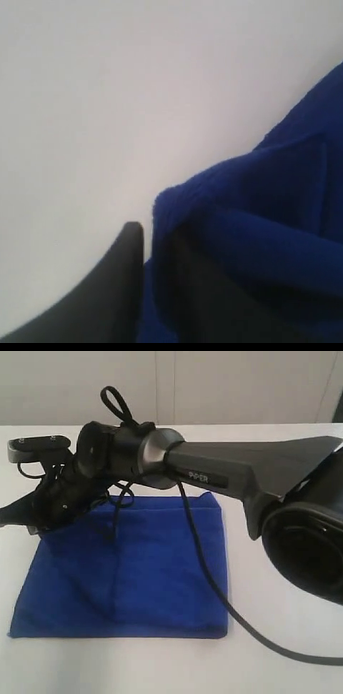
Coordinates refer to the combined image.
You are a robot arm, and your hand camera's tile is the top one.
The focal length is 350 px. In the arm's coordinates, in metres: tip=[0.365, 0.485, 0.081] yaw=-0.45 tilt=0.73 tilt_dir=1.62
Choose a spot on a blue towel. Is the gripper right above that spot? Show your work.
Blue towel: at (299, 215)
Spot straight below the gripper: (202, 251)
Error right in the image: about 0.048 m
Error up in the image: about 0.016 m
Image right, in the arm's axes = (cos(yaw), sin(yaw)) = (cos(-0.45), sin(-0.45)) = (0.900, -0.435)
Image up, in the arm's axes = (-sin(yaw), cos(yaw)) = (0.435, 0.900)
Move = error right * image right + error up * image up = 0.048 * (0.900, -0.435) + 0.016 * (0.435, 0.900) = (0.050, -0.006) m
New position = tip + move = (0.365, 0.485) + (0.050, -0.006) = (0.415, 0.479) m
Distance to move = sqrt(0.050^2 + (-0.006)^2) = 0.050 m
Lined up (within 0.02 m)? 0.050 >= 0.02, so no
